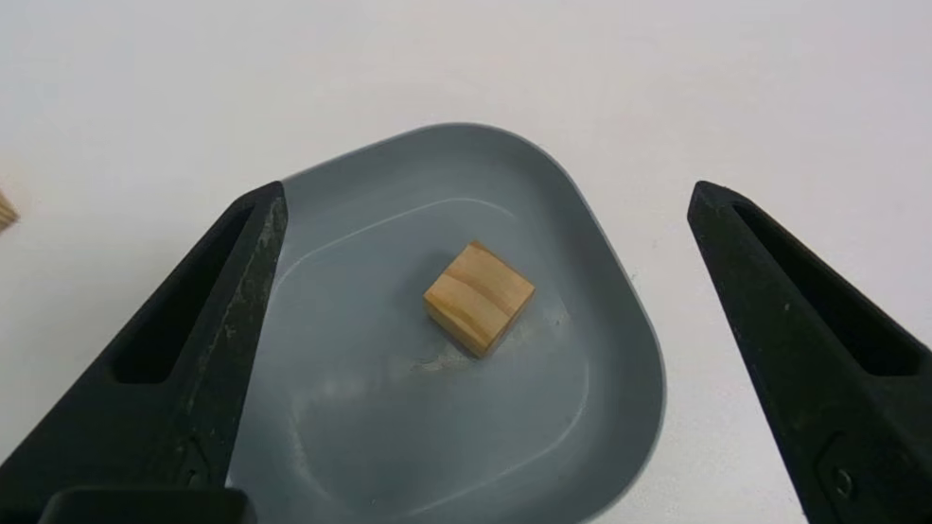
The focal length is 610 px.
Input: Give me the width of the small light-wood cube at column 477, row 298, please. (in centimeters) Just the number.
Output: 3
